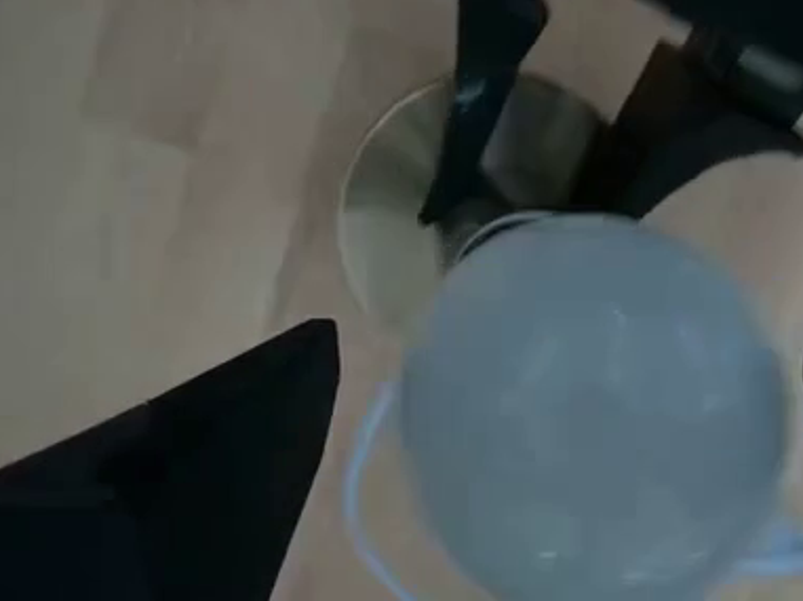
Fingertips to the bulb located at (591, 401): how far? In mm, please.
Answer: Distance is 20 millimeters.
